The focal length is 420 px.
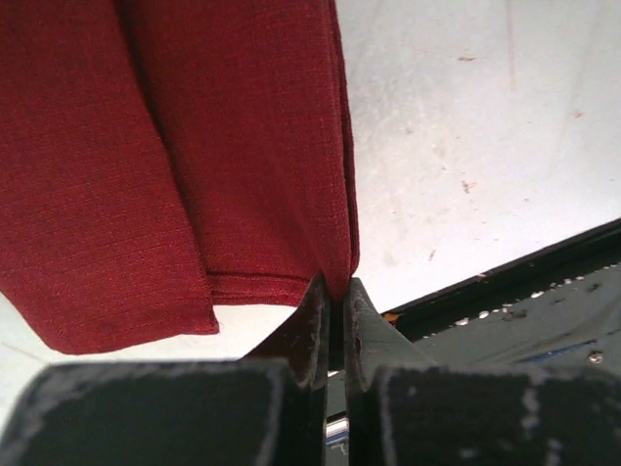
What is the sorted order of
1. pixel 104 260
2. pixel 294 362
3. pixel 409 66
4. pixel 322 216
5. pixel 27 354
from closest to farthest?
1. pixel 294 362
2. pixel 322 216
3. pixel 409 66
4. pixel 104 260
5. pixel 27 354

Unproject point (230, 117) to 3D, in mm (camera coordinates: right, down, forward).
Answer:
(-29, -42, 155)

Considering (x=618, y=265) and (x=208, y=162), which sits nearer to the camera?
(x=208, y=162)

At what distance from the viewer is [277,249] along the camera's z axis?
7.21 inches

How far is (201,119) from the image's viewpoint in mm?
160

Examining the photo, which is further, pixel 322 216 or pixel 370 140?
pixel 370 140

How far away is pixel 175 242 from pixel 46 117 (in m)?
0.06

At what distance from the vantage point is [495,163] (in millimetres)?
189

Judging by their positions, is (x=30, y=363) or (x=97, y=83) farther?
(x=30, y=363)

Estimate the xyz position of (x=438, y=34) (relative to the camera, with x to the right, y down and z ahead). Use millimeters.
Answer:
(49, -76, 156)

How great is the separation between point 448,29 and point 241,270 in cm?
13.1

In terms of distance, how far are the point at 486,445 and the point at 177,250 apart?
0.554 ft

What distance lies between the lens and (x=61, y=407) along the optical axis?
0.109 feet

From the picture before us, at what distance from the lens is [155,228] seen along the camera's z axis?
17.8 centimetres

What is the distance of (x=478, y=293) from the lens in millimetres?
238

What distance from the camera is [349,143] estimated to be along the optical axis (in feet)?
0.57

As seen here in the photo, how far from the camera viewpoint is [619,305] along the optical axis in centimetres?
24.9

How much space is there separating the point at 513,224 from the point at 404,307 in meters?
0.07

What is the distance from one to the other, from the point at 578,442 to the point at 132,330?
0.20 m

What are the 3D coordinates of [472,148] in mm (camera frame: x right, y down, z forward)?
(73, -38, 183)

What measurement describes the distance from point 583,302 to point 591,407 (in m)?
0.26

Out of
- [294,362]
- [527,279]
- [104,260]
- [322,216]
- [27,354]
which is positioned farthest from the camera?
[527,279]

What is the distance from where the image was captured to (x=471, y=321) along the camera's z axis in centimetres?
24.0
